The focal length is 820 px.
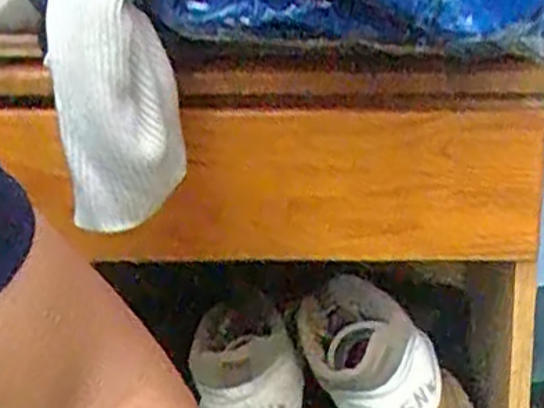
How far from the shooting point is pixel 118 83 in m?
0.452

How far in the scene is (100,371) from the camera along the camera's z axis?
0.283 metres

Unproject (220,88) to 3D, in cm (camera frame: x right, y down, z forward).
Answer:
(-3.1, -7.0, 51.2)

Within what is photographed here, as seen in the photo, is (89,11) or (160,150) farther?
(160,150)

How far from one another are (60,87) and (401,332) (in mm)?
312

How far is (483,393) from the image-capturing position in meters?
0.631

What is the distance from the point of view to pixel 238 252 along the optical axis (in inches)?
22.43

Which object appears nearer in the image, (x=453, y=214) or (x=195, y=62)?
(x=195, y=62)

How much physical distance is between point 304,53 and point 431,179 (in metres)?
0.119

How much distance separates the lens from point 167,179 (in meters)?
0.479

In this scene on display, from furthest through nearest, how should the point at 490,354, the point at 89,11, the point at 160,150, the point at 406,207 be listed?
the point at 490,354 > the point at 406,207 > the point at 160,150 > the point at 89,11

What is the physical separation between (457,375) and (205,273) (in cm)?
22.0

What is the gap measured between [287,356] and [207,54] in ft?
0.886

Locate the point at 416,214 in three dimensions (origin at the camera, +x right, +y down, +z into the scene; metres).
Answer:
(0.095, 0.007, 0.538)

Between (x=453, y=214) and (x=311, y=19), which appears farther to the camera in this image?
(x=453, y=214)

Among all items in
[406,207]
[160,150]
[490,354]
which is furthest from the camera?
[490,354]

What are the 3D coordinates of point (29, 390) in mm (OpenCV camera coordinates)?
(-76, 59, 267)

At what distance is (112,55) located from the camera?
0.444m

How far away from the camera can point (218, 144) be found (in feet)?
1.761

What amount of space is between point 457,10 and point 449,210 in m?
0.176

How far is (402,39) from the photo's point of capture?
45.0cm

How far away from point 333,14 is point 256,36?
0.162 ft

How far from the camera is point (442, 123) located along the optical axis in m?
0.501
